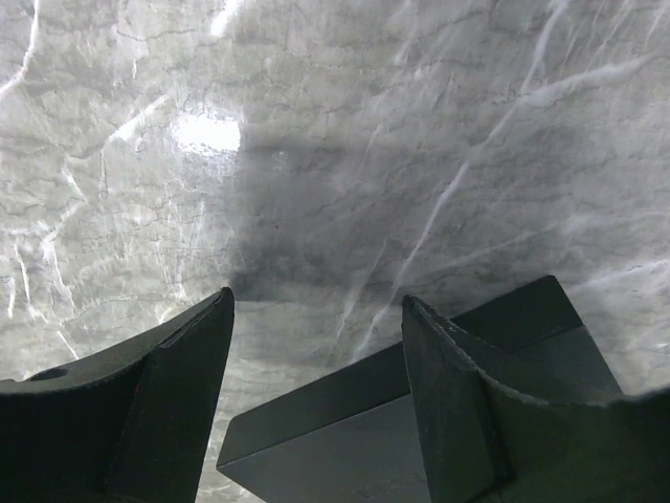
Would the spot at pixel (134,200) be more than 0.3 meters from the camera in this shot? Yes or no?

No

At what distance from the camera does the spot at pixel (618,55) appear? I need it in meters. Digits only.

0.102

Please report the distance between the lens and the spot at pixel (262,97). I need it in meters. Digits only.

0.114

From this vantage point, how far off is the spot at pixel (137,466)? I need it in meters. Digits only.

0.079

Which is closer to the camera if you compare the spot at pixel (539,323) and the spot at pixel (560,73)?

spot at pixel (560,73)

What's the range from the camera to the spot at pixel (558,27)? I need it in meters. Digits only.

0.100

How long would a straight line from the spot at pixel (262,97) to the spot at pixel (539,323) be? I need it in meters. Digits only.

0.108

